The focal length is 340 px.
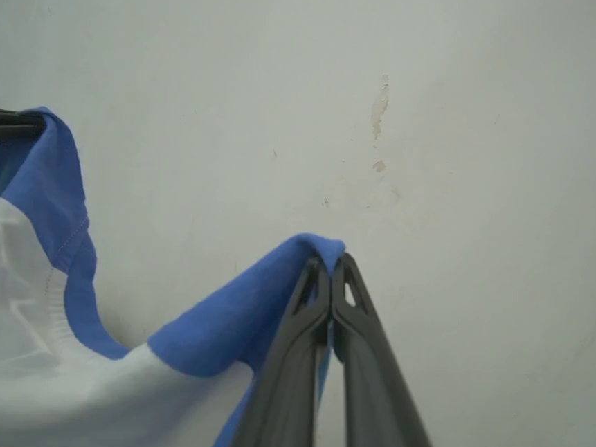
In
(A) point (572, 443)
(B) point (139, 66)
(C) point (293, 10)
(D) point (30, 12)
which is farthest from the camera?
(D) point (30, 12)

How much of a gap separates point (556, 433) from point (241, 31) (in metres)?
0.738

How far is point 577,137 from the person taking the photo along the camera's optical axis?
0.336 metres

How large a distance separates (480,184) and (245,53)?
0.434m

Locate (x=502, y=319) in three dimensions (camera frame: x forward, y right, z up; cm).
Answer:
(38.9, 25.1, -11.8)

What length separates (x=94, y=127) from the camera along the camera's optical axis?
0.894 meters

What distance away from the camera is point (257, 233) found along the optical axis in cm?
60.9

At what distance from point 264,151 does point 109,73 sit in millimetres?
500

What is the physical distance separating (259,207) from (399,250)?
0.259 m

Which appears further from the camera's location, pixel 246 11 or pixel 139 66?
pixel 139 66

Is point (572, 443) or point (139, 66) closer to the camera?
point (572, 443)

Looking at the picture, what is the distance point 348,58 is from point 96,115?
2.241 ft

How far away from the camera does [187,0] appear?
0.670 metres

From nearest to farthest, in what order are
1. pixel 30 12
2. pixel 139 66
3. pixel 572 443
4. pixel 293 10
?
pixel 572 443
pixel 293 10
pixel 139 66
pixel 30 12

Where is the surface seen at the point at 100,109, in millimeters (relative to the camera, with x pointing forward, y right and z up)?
(874, -469, 270)

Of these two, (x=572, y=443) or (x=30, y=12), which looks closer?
(x=572, y=443)

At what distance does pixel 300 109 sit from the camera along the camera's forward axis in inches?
21.19

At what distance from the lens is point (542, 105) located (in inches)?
13.91

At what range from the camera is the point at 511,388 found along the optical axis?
38.4 cm

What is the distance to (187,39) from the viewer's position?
0.678 m

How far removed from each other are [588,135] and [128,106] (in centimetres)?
84.3

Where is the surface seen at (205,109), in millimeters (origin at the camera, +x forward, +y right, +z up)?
(663, -168, 210)

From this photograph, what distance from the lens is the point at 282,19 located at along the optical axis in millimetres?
544
